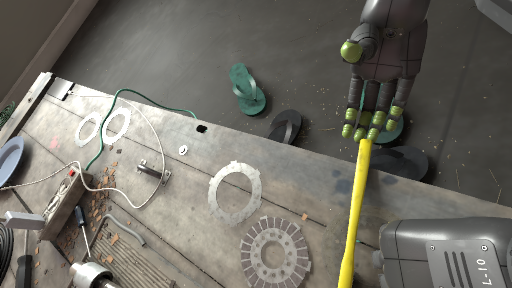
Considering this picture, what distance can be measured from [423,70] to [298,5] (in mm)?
478

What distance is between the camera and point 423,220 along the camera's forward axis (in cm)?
18.6

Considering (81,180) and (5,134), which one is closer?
(81,180)

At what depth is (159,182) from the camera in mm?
469

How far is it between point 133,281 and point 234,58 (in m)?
0.732

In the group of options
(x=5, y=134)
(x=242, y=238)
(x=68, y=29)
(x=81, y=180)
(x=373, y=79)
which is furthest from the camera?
(x=68, y=29)

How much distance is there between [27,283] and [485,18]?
1171 mm

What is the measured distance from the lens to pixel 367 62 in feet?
1.008

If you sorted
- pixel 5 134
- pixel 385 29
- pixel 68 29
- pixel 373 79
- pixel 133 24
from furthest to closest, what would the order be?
1. pixel 68 29
2. pixel 133 24
3. pixel 5 134
4. pixel 373 79
5. pixel 385 29

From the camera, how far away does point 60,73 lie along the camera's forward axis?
5.024ft

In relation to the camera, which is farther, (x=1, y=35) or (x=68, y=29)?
(x=68, y=29)

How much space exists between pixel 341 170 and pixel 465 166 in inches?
12.69

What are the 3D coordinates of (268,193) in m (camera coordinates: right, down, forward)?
(0.019, 0.075, 0.374)

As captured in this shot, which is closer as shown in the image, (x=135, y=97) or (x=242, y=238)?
(x=242, y=238)

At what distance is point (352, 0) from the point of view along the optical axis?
0.759 metres

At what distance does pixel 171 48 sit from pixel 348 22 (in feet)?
2.457

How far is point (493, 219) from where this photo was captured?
0.486 feet

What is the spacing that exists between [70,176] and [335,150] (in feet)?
2.028

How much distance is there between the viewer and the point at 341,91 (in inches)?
25.85

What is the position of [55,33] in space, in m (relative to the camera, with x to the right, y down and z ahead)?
(-1.308, -0.721, 1.603)

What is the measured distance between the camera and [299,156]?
376 millimetres

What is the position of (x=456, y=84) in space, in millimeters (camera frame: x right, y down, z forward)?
(443, -131, 543)

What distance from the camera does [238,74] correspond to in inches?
32.65
